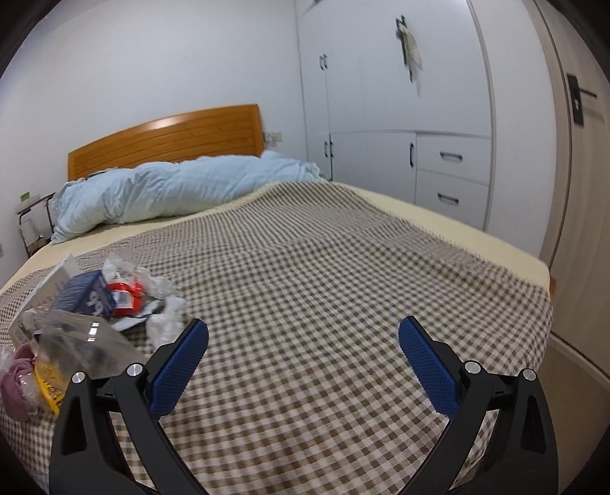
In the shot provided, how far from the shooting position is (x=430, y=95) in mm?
796

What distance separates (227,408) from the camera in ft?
0.562

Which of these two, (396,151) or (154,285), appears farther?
(396,151)

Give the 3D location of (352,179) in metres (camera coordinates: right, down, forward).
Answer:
(0.362, -0.515, 1.587)

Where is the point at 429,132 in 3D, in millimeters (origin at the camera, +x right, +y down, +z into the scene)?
(616, -576, 903)

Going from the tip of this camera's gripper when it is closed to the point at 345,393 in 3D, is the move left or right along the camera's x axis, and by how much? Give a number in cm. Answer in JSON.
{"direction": "right", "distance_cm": 3.9}

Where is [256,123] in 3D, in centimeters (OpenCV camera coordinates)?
(-38.0, -108.0, 173.6)

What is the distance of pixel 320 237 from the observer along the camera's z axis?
503mm

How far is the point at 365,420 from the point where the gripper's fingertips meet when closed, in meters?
0.120

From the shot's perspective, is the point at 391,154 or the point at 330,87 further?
the point at 330,87

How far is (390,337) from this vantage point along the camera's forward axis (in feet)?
0.777

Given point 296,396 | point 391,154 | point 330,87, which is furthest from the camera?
point 330,87

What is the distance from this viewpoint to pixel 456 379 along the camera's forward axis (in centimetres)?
6.4

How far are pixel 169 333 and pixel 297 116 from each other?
84.60 inches

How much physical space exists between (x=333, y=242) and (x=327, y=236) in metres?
0.062

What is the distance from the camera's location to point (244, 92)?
1637mm

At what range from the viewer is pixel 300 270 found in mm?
383

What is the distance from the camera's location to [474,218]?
2.724 ft

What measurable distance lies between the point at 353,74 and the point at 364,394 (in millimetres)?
1664

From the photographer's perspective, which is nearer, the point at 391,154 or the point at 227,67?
the point at 391,154

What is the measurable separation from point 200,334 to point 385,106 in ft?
4.631

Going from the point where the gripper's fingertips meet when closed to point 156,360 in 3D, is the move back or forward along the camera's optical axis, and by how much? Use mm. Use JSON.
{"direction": "back", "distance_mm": 54}

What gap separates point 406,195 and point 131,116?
2.149 metres

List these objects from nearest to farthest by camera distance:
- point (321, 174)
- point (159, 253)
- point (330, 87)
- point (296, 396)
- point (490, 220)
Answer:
point (296, 396) → point (159, 253) → point (490, 220) → point (321, 174) → point (330, 87)

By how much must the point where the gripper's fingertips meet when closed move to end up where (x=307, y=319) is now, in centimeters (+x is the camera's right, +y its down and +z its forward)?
(0.7, 4.7, 15.3)

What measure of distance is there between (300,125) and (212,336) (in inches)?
83.43

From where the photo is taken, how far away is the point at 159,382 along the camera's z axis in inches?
2.58
